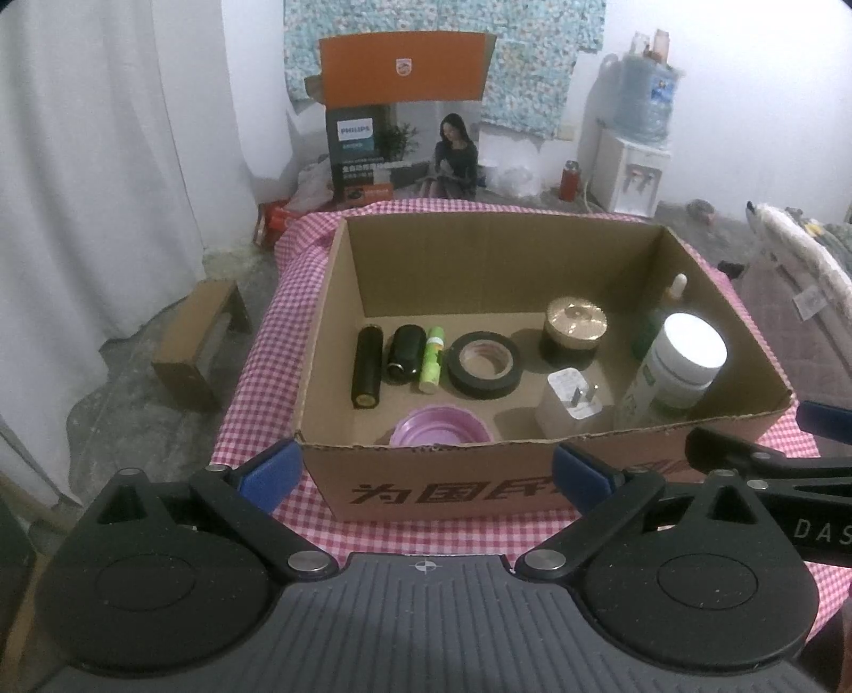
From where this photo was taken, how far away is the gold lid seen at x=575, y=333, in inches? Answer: It's 12.8in away.
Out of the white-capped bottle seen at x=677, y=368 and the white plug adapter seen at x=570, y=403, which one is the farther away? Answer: The white plug adapter is the more distant one.
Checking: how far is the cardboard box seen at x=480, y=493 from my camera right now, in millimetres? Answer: Looks like 222mm.
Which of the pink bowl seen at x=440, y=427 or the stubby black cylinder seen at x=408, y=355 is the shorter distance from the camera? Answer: It looks like the pink bowl is nearer.
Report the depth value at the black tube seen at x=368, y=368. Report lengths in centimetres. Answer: Looks like 32.9cm.
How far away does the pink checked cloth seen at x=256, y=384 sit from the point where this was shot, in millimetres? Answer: 337mm or so.
